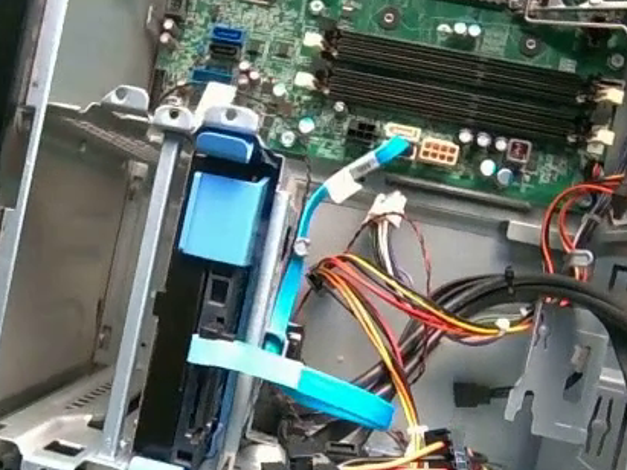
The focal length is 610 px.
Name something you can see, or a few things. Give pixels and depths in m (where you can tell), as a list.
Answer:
- nearby cables [424, 315]
- disk [217, 324]: 0.190 m

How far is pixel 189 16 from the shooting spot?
1.090 ft

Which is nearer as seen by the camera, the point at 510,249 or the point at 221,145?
the point at 221,145

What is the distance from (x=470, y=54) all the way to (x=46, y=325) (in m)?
0.249

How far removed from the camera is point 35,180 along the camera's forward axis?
0.233 metres

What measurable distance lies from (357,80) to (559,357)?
0.556ft

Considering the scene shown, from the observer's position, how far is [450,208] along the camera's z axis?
1.104 ft

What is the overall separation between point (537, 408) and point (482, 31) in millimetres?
193

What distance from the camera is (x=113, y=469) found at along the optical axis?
18.8cm

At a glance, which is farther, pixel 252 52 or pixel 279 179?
pixel 252 52

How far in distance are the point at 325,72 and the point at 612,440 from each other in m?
0.245

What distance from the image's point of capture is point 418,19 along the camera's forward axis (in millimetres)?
329

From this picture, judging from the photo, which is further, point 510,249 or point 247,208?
point 510,249

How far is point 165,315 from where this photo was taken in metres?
0.191

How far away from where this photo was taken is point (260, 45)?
1.084 feet

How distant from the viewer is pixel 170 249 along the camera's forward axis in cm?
19.8

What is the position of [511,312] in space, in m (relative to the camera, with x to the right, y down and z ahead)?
(0.098, 0.038, 0.305)

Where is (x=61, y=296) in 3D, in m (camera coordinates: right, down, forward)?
(-0.118, 0.029, 0.274)
